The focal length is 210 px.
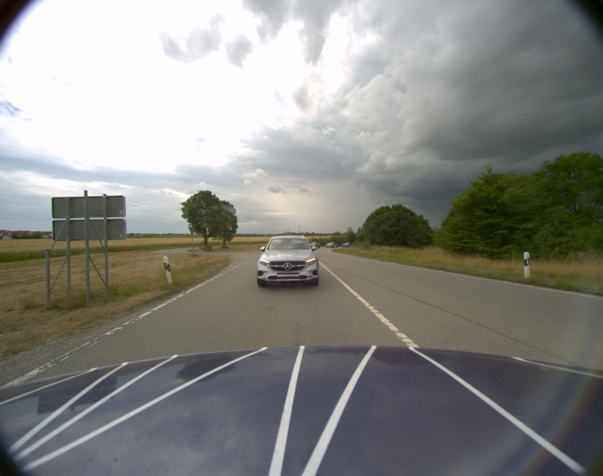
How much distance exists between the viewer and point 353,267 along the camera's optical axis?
39.5 ft

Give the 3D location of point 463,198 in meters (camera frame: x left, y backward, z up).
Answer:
(-11.47, -15.05, 2.94)

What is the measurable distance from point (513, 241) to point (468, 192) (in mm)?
4299

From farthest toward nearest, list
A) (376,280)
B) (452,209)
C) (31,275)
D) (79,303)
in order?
(452,209), (31,275), (376,280), (79,303)

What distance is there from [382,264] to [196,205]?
78.7 ft

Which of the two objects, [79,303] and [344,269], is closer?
[79,303]

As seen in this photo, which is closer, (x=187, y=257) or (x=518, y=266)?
(x=518, y=266)

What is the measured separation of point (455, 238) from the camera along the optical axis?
53.1 feet

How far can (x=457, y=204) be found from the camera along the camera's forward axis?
1618 centimetres

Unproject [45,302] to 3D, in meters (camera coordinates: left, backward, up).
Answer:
(7.13, -5.86, -1.71)

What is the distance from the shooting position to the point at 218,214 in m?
30.0

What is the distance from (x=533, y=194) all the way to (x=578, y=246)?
17.2 ft

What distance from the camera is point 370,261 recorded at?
634 inches

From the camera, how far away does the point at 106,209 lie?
5.87m

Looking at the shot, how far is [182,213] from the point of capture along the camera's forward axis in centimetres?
2717

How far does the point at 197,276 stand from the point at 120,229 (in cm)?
376

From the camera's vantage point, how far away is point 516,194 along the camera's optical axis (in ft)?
43.5

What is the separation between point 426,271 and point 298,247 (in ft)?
23.3

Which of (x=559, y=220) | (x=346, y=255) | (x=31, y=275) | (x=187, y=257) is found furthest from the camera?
(x=346, y=255)

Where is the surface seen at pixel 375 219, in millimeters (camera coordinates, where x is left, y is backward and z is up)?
(-12673, -36833, 3589)

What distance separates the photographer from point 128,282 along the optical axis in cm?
856

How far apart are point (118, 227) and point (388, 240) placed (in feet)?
105

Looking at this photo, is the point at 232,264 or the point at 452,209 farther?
the point at 452,209
